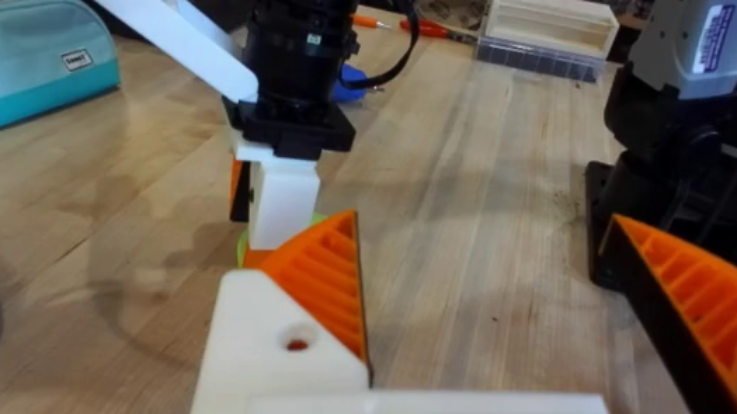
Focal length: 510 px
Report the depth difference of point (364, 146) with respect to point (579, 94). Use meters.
-0.206 metres
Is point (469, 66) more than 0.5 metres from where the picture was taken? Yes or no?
yes
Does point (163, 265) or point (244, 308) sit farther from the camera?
point (163, 265)
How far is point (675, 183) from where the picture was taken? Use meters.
0.391 metres
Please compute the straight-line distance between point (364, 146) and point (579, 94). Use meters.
0.389 metres
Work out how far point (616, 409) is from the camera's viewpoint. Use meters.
0.326 metres
